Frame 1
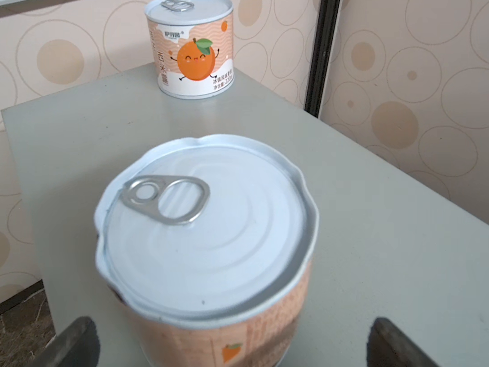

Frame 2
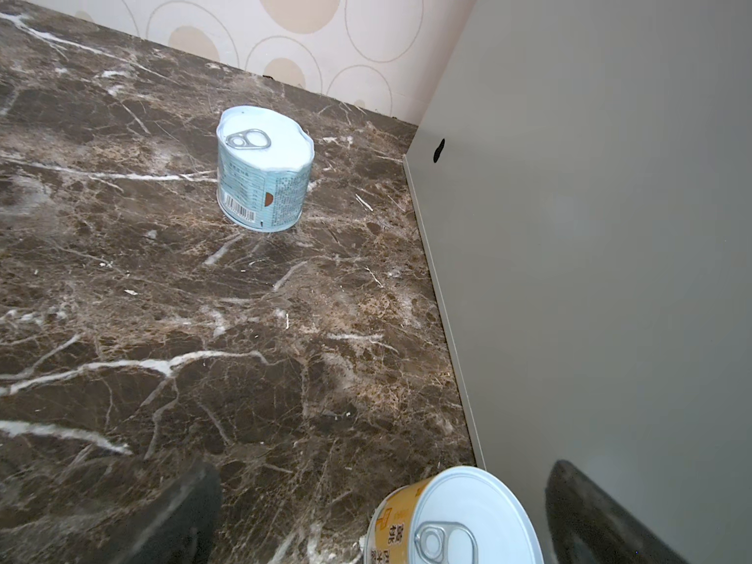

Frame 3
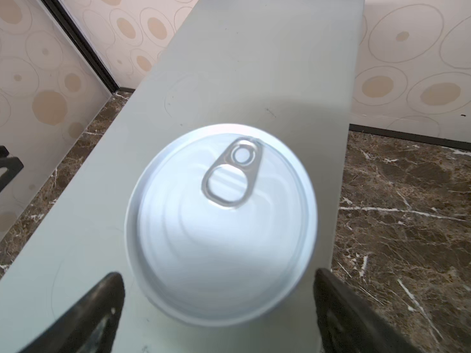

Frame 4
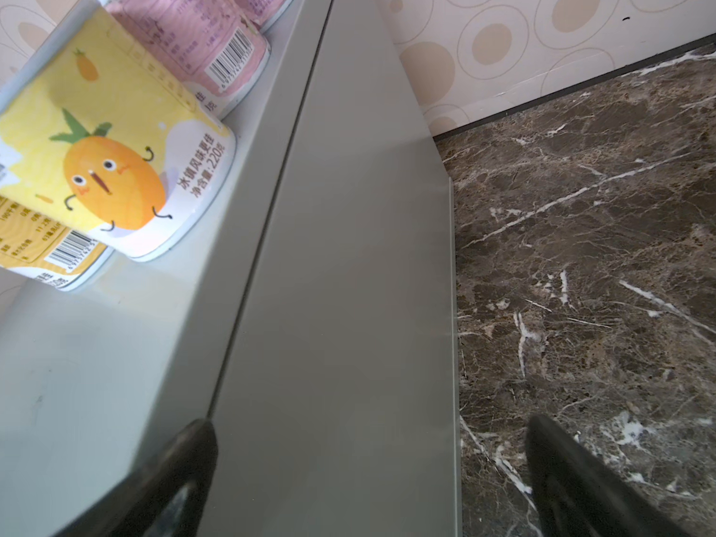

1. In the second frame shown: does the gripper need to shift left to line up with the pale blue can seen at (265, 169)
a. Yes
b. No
a
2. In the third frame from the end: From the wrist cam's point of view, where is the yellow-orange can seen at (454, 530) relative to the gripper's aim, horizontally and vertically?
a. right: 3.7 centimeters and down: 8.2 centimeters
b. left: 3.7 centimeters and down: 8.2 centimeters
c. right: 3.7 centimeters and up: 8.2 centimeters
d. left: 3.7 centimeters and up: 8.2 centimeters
a
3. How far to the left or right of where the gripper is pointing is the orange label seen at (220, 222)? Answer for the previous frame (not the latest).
right: 0.3 centimeters
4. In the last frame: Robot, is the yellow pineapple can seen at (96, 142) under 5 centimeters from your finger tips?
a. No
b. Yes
a
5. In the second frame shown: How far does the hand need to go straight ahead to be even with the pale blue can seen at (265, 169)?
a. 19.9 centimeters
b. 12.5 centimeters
a
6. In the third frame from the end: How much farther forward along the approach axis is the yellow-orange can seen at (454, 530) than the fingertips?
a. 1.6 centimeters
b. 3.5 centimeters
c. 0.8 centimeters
b
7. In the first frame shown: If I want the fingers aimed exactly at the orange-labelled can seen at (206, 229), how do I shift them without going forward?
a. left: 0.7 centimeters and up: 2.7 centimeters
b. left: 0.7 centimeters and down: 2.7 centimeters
a
